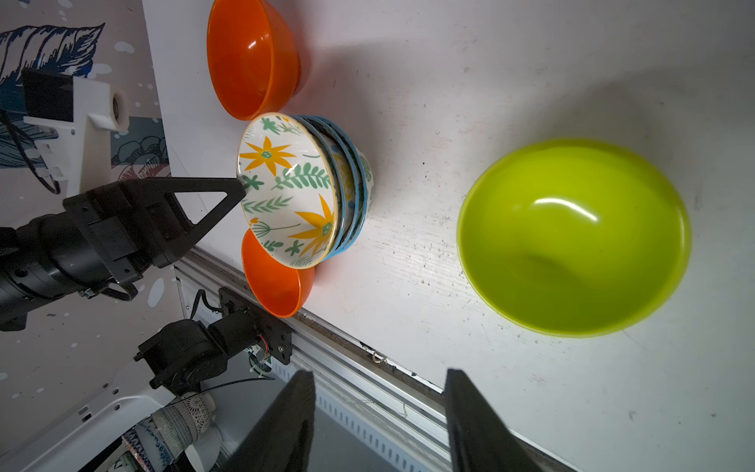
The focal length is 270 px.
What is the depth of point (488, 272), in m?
0.191
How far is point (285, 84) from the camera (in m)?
0.261
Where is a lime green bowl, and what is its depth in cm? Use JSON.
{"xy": [575, 236], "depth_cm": 18.5}
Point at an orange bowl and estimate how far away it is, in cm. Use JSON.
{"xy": [253, 58], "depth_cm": 29.8}
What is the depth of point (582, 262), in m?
0.184
